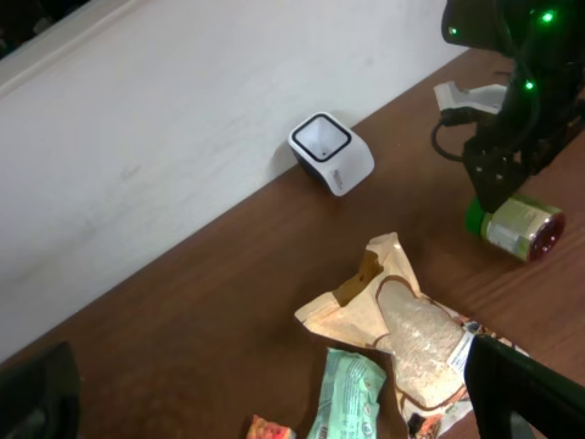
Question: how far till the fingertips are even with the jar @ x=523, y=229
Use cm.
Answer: 29.1

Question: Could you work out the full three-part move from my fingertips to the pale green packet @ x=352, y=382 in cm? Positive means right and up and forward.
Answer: [8.2, -26.1, 22.5]

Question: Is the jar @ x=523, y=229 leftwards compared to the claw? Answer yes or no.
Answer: no

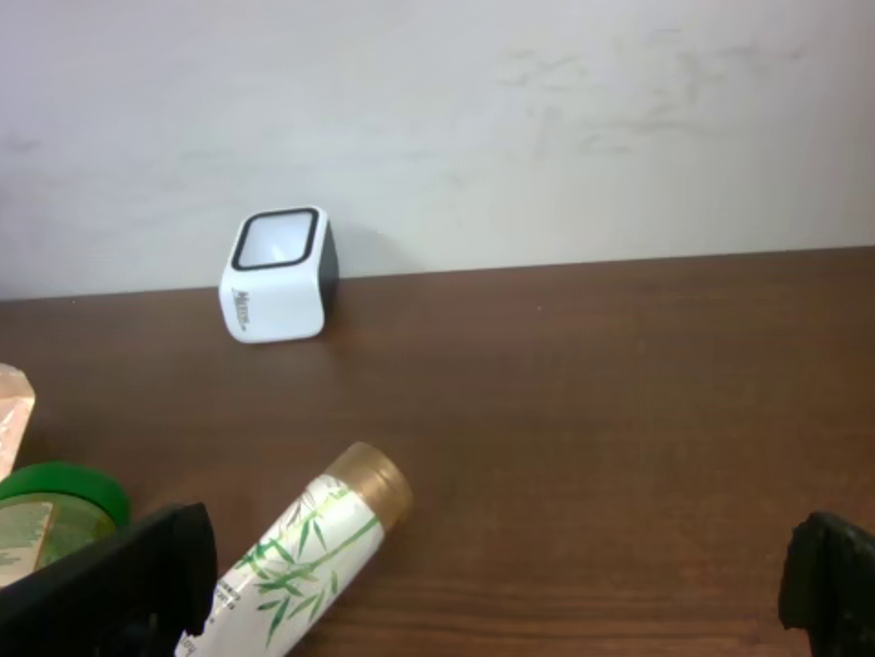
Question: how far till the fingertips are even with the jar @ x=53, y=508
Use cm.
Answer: 14.6

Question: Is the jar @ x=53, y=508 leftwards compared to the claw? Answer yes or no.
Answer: yes

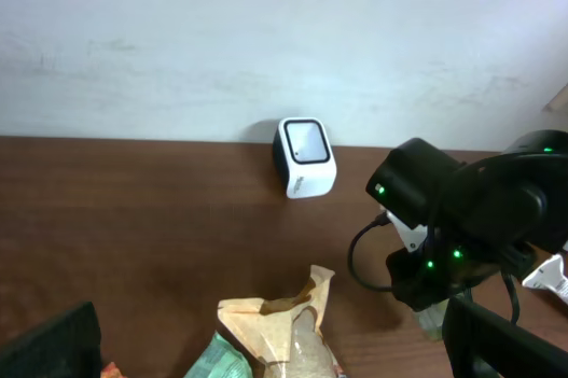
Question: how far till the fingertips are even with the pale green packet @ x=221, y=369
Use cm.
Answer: 18.0

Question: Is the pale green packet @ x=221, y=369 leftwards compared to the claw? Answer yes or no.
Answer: yes

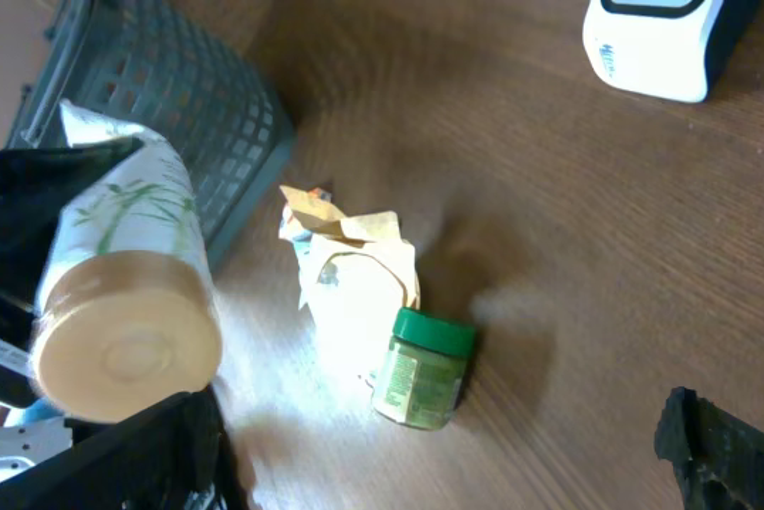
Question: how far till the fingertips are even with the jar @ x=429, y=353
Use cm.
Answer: 21.5

